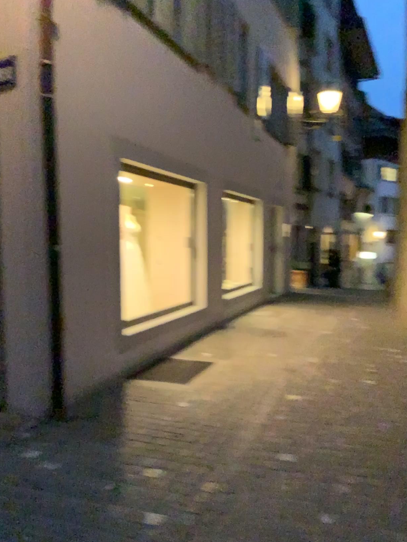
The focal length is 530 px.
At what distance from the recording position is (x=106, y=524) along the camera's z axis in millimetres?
2438

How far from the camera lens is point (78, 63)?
14.4 ft

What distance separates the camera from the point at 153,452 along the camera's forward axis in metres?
3.26

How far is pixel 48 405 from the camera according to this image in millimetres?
3968

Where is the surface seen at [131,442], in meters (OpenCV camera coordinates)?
(-0.47, 1.11, 3.41)

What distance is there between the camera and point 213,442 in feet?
11.2

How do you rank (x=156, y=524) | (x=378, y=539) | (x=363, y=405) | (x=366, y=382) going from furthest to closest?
(x=366, y=382)
(x=363, y=405)
(x=156, y=524)
(x=378, y=539)

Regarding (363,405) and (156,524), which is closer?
(156,524)

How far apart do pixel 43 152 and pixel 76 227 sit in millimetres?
676

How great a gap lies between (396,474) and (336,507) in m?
0.52

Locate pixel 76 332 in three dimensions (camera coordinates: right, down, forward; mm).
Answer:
(-1055, 511, 4395)

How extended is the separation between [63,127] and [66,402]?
2167 millimetres

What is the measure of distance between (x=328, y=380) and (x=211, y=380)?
3.46 ft

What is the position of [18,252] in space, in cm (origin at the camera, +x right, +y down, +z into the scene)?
(-131, -13, 377)

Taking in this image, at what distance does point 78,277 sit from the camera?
444 centimetres

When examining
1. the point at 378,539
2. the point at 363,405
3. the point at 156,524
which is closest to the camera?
the point at 378,539

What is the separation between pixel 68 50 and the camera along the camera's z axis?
424 centimetres

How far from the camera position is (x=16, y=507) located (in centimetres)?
254

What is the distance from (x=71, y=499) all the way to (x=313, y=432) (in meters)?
1.67

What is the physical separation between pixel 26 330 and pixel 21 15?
7.11ft

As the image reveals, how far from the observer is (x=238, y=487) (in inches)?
111
